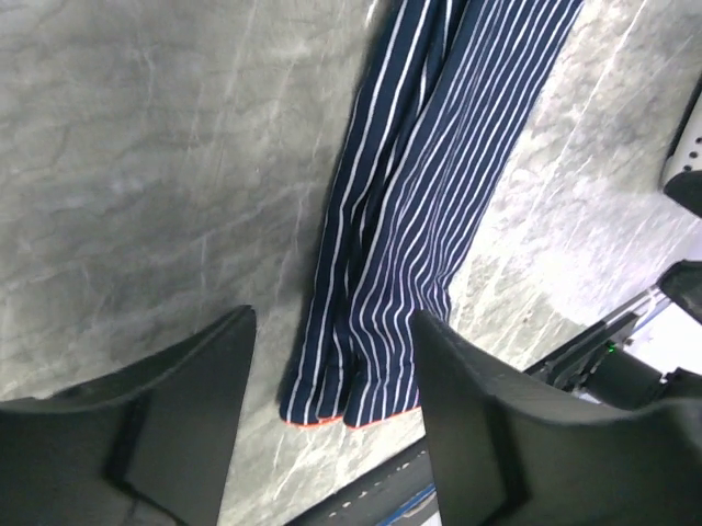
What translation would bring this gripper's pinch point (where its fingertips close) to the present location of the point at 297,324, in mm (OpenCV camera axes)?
(-15, 6, 21)

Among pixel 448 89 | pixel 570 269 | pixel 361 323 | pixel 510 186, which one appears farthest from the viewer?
pixel 570 269

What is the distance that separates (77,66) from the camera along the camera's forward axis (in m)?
0.091

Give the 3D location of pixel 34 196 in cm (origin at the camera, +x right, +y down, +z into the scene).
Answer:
(-7.2, -1.6, 9.7)

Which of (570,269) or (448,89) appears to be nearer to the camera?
(448,89)

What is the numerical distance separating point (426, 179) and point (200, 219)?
84mm

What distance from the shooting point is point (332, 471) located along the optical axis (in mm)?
246

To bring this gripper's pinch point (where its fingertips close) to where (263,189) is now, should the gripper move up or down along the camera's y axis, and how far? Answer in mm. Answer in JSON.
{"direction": "up", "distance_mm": 41}

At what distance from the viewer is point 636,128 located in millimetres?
285

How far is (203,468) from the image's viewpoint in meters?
0.101

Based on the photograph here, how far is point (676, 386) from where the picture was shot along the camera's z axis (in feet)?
1.379

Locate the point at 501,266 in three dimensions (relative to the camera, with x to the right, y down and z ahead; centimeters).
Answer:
(9.1, 0.1, 25.5)

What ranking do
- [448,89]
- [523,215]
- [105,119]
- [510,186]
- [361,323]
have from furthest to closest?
[523,215] → [510,186] → [361,323] → [448,89] → [105,119]

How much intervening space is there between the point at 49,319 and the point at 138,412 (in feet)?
0.201

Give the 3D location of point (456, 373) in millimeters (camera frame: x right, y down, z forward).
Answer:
(23, 23, 91)

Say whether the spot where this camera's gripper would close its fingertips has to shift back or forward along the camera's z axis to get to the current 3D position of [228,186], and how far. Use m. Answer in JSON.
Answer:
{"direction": "back", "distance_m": 0.024}

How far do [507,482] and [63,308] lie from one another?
0.369 feet

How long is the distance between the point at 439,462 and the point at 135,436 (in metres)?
0.072

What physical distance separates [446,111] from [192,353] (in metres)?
0.114

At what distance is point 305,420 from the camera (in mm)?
180

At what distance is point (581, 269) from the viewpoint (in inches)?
13.61

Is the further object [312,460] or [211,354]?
[312,460]

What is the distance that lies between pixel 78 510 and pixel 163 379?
2.6 centimetres

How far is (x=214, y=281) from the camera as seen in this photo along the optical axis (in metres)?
0.137

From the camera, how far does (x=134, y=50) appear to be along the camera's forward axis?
96mm

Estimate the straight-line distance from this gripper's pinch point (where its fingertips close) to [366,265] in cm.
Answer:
2.5

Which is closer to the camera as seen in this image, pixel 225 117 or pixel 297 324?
pixel 225 117
